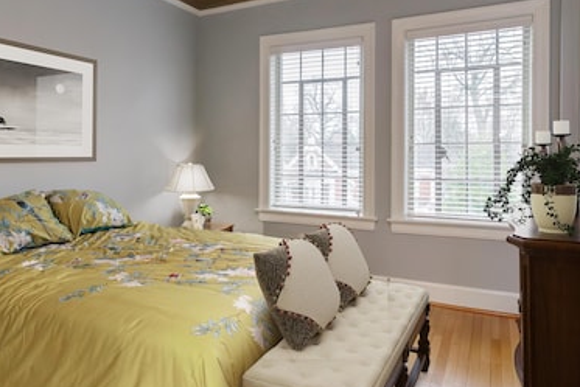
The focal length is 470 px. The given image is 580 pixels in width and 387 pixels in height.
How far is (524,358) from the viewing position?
2.17m

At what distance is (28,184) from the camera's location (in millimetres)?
3216

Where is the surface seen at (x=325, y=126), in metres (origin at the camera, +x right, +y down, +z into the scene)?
(0.33, -0.66, 4.48)

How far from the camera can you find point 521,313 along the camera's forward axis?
7.21 feet

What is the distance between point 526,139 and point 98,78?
3.46m

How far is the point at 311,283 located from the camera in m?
2.06

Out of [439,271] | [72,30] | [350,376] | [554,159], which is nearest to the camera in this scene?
[350,376]

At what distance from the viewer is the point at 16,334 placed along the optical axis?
2.00 m

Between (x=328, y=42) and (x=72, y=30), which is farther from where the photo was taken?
(x=328, y=42)

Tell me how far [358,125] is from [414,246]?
1171 millimetres

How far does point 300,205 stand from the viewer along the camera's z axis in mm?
4665

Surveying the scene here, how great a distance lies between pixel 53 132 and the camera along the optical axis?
3341 mm

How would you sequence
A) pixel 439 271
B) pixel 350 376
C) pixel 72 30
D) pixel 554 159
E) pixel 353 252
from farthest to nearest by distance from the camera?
pixel 439 271 > pixel 72 30 > pixel 353 252 > pixel 554 159 > pixel 350 376

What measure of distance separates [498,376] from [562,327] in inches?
39.0

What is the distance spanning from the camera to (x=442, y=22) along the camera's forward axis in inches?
154

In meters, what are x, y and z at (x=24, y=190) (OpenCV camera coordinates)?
(-1.88, -0.03, 3.19)

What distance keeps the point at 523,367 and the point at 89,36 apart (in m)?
3.59

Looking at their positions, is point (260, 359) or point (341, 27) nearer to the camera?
point (260, 359)

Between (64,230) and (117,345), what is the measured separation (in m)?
1.51

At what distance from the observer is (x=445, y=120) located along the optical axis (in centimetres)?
402

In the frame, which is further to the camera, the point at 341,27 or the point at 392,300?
the point at 341,27

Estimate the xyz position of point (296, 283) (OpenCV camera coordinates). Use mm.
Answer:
(20, 363, 1994)

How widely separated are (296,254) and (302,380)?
520mm
